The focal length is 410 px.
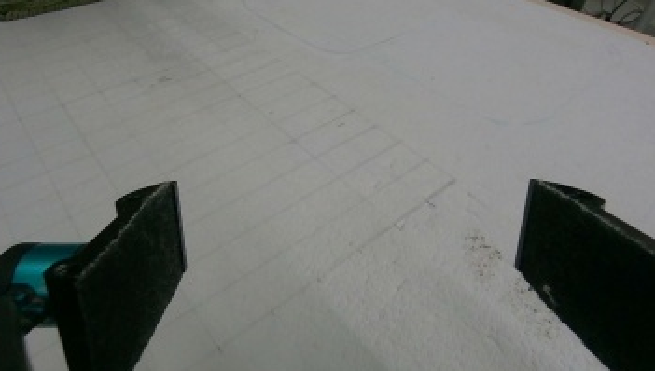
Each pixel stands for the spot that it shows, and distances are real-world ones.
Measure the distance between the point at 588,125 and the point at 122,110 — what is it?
0.291 metres

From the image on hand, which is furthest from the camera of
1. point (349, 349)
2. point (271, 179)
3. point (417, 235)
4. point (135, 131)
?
point (135, 131)

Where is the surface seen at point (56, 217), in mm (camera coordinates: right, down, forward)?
(-128, 15, 185)

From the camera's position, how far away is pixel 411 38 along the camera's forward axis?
0.334m

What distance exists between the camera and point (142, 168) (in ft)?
0.694

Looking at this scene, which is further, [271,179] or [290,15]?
[290,15]

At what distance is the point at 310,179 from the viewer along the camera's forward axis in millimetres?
212

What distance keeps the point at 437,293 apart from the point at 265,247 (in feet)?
0.248

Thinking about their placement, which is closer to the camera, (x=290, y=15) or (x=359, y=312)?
(x=359, y=312)

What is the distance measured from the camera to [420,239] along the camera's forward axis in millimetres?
189

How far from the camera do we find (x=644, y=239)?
0.229ft

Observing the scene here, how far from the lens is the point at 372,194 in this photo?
207mm

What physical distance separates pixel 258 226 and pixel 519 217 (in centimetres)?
12.7

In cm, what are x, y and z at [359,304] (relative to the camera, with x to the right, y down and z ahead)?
(1.3, 4.8, 16.4)

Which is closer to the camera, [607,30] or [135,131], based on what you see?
[135,131]

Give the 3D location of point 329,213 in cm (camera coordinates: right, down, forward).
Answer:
(0.1, 1.4, 19.7)

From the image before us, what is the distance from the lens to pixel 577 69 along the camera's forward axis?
1.013ft

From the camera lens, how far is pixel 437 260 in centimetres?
18.1

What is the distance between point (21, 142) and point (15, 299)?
7.99 inches

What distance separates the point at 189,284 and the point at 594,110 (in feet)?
0.885

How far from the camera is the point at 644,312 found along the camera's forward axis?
2.67 inches

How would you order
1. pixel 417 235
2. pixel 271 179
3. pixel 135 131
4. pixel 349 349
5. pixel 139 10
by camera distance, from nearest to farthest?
pixel 349 349 → pixel 417 235 → pixel 271 179 → pixel 135 131 → pixel 139 10

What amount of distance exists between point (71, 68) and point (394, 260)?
26.1 centimetres
